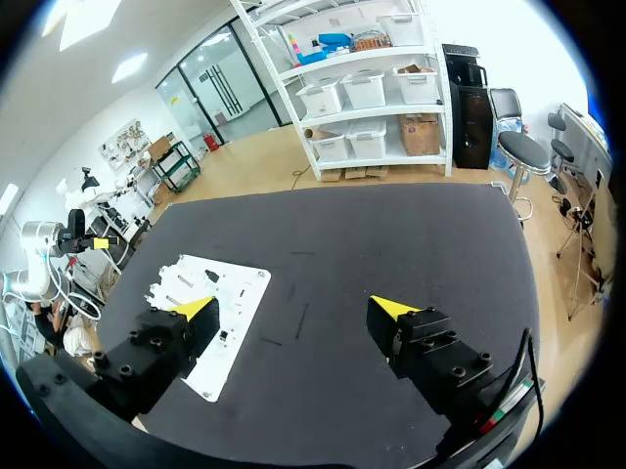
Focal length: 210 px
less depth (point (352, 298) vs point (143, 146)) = Point (352, 298).
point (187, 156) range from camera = 110.0 inches.
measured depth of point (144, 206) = 108.3 inches.
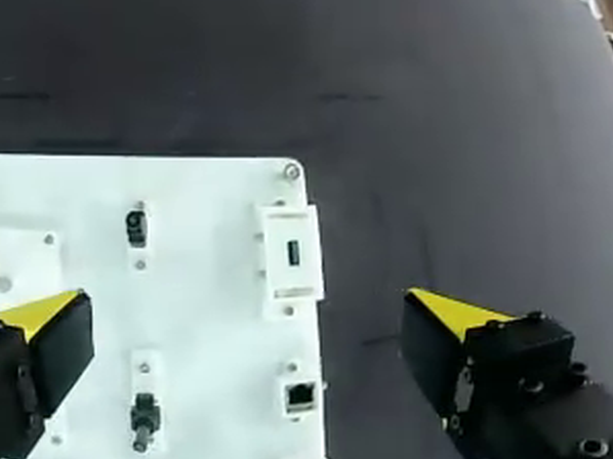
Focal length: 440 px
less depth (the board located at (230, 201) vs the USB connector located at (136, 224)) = The USB connector.
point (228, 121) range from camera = 10.0 inches.
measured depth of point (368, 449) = 9.6 inches.
